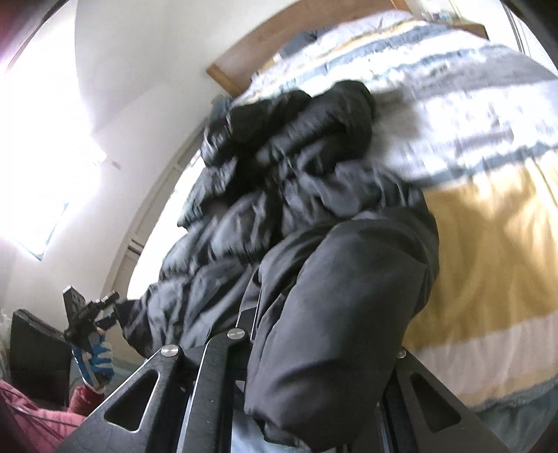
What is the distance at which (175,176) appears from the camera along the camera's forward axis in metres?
1.655

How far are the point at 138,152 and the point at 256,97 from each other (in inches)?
41.19

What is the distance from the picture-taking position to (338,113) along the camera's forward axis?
0.258 meters

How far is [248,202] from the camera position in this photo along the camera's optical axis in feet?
1.017

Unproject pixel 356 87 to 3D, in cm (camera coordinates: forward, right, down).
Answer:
(31.5, 14.0, -28.4)

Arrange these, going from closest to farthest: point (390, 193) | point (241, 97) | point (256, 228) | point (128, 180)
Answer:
1. point (390, 193)
2. point (256, 228)
3. point (128, 180)
4. point (241, 97)

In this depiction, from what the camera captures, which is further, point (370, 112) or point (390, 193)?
point (370, 112)

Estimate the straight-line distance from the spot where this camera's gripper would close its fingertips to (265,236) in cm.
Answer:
12.1

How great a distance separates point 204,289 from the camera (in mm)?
237

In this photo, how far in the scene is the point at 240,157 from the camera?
13.80 inches

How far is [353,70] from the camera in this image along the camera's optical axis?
523 millimetres

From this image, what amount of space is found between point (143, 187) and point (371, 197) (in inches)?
68.05

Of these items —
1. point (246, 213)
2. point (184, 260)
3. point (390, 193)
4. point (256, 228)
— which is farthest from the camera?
point (184, 260)

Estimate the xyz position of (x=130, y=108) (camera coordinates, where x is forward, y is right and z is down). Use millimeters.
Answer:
(1251, -1313, -1120)

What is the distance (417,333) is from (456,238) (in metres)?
0.098

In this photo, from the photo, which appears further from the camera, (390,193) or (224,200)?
(224,200)

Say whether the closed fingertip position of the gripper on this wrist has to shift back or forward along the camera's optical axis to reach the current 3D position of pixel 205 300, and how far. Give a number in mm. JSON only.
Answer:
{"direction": "forward", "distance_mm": 96}

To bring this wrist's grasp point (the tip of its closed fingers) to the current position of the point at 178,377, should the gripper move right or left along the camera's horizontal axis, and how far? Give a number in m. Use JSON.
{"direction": "left", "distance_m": 0.038}

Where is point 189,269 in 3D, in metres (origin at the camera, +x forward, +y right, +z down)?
(0.315, -0.148, 0.051)

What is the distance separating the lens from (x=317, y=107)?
28.5 centimetres

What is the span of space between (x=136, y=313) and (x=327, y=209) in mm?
424

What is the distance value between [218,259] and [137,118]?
6.198ft

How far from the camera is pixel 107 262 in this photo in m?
1.122

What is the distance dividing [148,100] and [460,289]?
2271 millimetres

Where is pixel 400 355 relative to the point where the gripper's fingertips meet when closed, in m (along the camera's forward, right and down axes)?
(-0.066, 0.043, 0.008)

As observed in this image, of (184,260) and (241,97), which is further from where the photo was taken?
(241,97)

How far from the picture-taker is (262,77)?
1.299 metres
